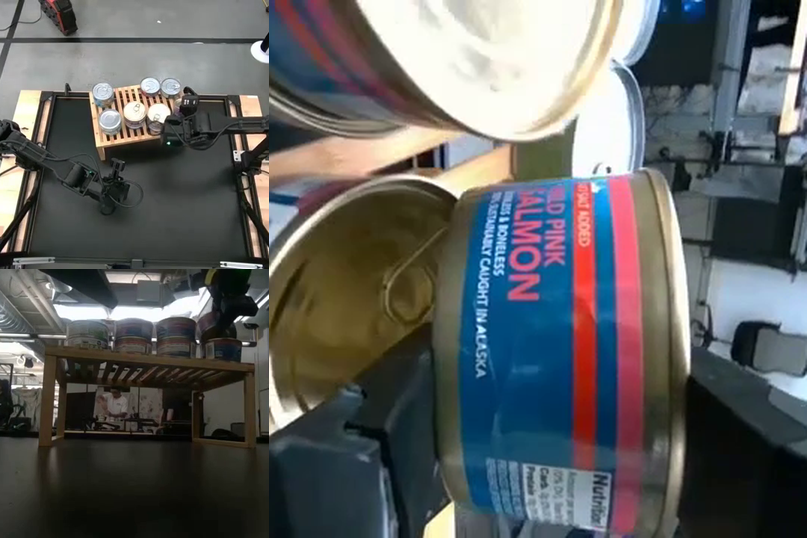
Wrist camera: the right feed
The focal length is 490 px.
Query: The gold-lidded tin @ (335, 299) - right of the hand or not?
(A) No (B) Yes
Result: A
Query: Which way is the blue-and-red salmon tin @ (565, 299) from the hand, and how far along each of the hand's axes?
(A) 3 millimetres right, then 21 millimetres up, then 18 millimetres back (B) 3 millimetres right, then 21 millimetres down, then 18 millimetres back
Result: A
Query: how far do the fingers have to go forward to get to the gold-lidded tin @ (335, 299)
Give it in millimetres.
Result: 10 millimetres
